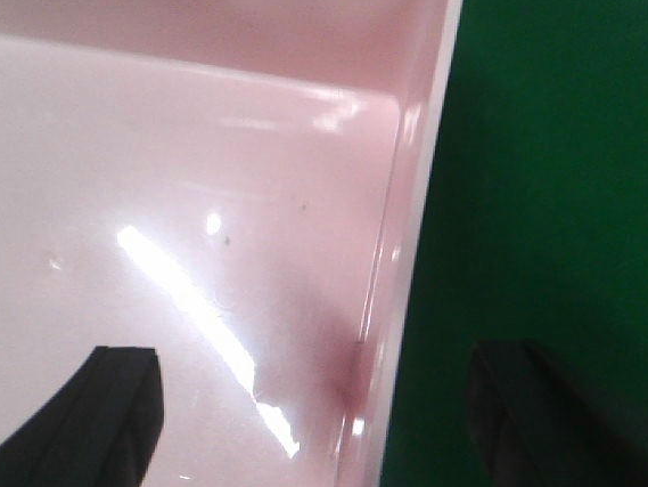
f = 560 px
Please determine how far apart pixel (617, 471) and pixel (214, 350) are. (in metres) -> 0.202
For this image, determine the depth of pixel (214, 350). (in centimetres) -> 25.7
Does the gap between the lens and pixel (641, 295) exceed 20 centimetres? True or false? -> True.
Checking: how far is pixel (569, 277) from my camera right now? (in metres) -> 0.273
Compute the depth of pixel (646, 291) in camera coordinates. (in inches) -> 10.6
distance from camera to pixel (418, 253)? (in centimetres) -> 27.9
